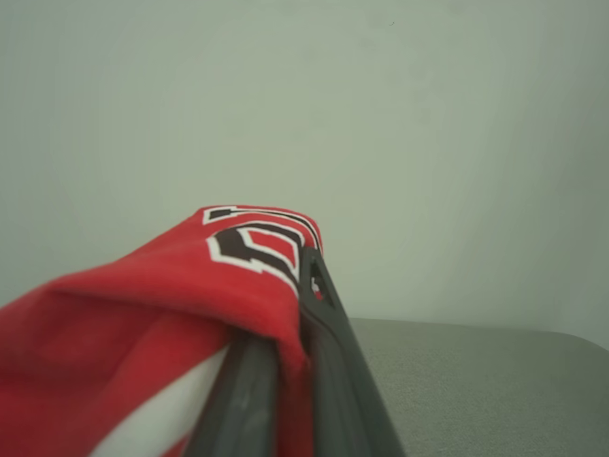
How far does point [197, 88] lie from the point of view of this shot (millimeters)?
about 512mm
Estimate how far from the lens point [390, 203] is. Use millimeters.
about 625mm
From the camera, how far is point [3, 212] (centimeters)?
about 50.5cm
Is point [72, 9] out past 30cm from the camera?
yes
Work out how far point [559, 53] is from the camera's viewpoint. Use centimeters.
about 56.9cm
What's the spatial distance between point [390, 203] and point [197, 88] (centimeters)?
about 37.6cm
